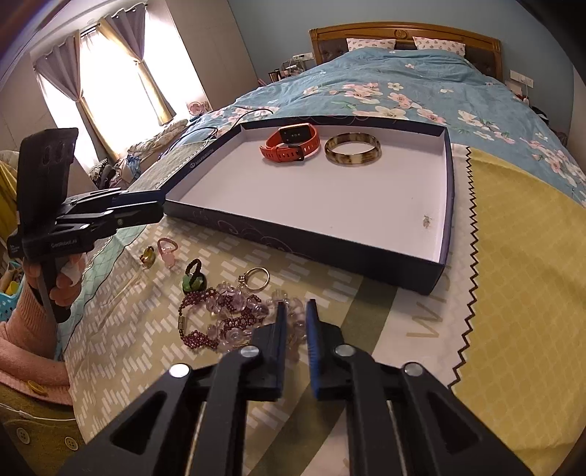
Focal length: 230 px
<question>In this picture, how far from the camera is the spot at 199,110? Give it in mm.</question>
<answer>Looking through the camera, the spot at 199,110 is about 2031 millimetres away.</answer>
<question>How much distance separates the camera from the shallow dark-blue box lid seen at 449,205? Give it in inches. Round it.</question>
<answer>Seen from the camera, the shallow dark-blue box lid seen at 449,205 lies at a depth of 5 inches.</answer>
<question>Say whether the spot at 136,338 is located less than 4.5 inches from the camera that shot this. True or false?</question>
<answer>False</answer>
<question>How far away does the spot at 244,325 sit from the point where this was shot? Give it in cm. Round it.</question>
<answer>The spot at 244,325 appears at a camera distance of 13 centimetres.</answer>
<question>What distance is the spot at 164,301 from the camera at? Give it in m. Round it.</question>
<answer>The distance from the camera to the spot at 164,301 is 0.17 metres.</answer>
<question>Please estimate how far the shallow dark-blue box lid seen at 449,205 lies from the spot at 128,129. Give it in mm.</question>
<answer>The real-world distance between the shallow dark-blue box lid seen at 449,205 and the spot at 128,129 is approximately 2713 millimetres.</answer>
